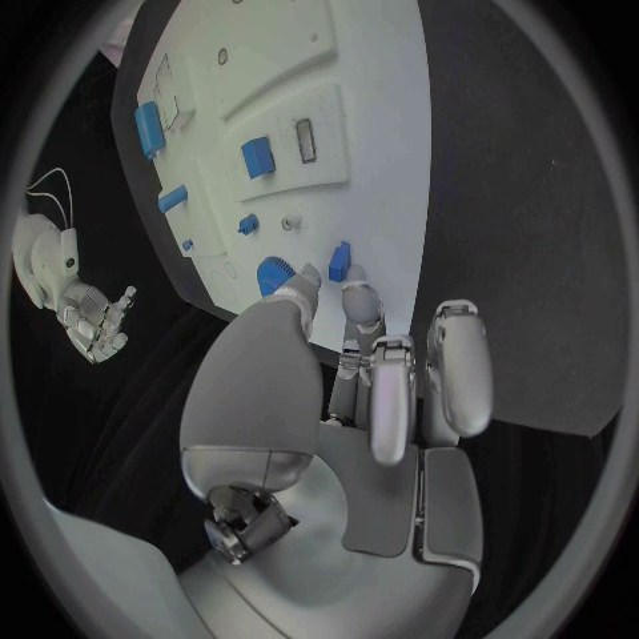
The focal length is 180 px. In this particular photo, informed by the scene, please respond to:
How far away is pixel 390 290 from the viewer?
0.154 meters

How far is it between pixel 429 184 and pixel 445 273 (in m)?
0.059

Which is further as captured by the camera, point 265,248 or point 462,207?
point 265,248

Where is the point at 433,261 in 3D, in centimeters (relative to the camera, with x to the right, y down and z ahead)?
(8.6, -3.6, 12.4)

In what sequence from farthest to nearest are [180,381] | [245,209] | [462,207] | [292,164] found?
[180,381], [245,209], [292,164], [462,207]

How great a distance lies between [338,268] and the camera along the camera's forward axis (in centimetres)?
13.7

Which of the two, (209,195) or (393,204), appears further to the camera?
(209,195)

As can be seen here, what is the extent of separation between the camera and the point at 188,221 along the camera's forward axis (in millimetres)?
207

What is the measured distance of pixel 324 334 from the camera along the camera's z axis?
241 millimetres

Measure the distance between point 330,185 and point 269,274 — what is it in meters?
0.104

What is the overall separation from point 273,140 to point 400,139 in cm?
9.0

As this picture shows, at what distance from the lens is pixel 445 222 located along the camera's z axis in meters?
0.103

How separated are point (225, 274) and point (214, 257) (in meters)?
0.029

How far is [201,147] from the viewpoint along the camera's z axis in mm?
137

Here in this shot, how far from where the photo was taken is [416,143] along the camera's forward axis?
8.1 centimetres

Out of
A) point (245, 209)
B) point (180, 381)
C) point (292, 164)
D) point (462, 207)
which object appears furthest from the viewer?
point (180, 381)

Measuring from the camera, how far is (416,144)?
0.267 ft

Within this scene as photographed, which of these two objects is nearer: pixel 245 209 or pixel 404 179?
pixel 404 179

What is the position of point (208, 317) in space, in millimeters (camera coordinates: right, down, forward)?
(-681, -11, 959)

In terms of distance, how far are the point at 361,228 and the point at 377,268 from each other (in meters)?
0.031

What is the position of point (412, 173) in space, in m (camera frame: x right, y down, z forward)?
(0.056, -0.074, 0.093)

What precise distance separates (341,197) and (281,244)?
80mm

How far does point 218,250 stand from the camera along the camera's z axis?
8.63 inches
